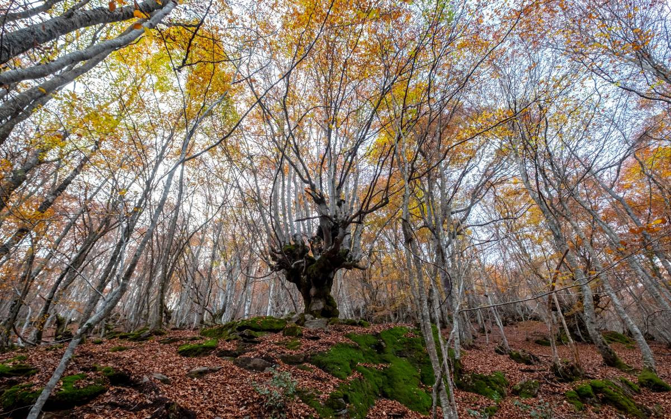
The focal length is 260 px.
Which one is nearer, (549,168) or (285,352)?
(285,352)

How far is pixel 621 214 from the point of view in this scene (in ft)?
36.3

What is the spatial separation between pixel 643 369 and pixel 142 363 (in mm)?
12123

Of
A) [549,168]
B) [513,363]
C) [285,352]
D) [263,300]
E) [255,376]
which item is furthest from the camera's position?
[263,300]

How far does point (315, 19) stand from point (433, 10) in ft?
7.46

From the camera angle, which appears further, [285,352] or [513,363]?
[513,363]

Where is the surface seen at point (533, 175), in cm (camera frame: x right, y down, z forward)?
(871, -149, 1125)

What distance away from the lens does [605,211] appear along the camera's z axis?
14008 mm

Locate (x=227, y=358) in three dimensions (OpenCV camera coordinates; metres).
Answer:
(-2.44, 3.36, 5.77)

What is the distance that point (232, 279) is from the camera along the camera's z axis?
1233 centimetres

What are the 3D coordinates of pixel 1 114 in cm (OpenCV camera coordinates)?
(-407, -116, 311)

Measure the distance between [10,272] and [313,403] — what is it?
441 inches

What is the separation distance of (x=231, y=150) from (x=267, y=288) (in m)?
23.7

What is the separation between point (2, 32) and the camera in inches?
97.7

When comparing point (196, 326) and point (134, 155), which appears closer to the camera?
point (134, 155)

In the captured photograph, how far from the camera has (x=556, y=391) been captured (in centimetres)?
571

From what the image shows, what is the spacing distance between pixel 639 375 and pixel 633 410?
2766mm

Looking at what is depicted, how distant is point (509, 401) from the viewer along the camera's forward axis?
5547mm

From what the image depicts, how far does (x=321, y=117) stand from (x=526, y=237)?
11750 millimetres

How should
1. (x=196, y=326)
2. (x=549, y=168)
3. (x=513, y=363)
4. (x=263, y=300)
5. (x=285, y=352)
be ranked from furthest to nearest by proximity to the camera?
1. (x=263, y=300)
2. (x=196, y=326)
3. (x=549, y=168)
4. (x=513, y=363)
5. (x=285, y=352)

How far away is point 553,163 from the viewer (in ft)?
26.6

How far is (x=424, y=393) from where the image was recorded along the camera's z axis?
5.61 m

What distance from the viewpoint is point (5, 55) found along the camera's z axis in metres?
2.95
